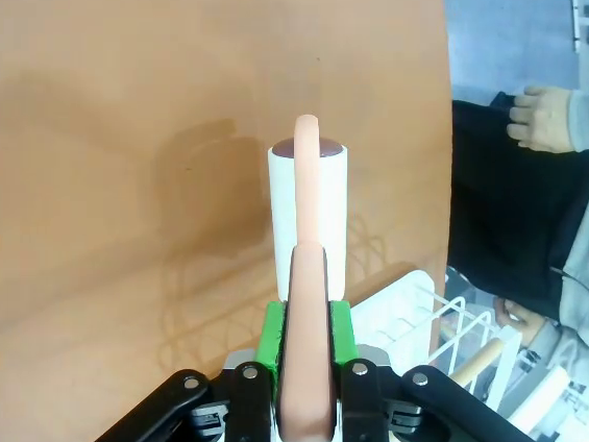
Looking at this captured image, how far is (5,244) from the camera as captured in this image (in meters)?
0.18

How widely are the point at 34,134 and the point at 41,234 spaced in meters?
0.06

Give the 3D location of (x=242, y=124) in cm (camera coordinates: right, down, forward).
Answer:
(-3.3, -6.2, 23.5)

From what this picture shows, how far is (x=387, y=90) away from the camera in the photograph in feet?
0.93

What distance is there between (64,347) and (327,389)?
211 millimetres

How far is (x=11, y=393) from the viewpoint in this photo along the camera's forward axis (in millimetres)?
206

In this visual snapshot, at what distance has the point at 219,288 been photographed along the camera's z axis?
0.27 meters

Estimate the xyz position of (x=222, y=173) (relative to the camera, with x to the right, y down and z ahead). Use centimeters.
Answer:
(-4.6, -3.1, 24.0)

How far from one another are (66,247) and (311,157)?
15.9 cm

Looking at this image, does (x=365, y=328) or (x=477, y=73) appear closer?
(x=365, y=328)

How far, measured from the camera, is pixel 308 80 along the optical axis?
0.810ft

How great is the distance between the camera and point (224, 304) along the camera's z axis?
27.6 cm

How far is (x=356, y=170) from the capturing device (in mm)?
295

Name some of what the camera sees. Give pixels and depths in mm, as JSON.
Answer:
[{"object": "table", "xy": [126, 124], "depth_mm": 198}, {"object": "roller", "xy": [310, 207], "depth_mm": 167}]

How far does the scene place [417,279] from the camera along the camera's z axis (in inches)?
15.04

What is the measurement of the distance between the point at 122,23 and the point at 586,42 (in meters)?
3.32

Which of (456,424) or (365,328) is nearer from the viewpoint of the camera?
(456,424)

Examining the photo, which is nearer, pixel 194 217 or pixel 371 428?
pixel 371 428
